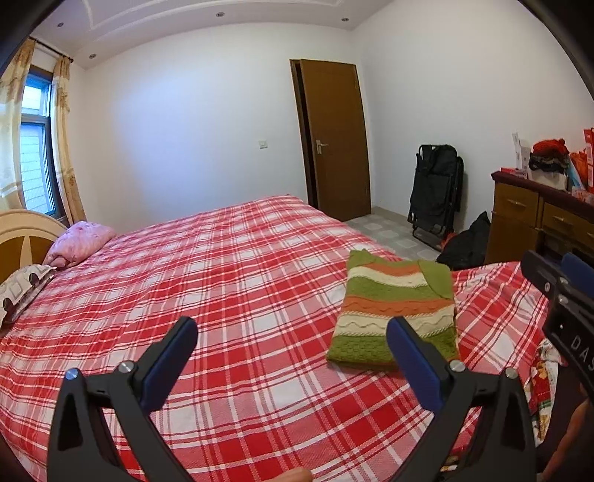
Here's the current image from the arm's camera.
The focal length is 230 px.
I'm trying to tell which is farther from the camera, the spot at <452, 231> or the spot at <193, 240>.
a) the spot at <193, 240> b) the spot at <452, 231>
b

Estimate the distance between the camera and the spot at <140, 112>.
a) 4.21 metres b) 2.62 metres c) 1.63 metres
c

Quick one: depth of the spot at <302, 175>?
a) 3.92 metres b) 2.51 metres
b

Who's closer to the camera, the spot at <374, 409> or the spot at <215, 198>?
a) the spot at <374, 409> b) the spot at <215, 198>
a

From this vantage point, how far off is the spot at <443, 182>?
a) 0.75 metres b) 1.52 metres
b

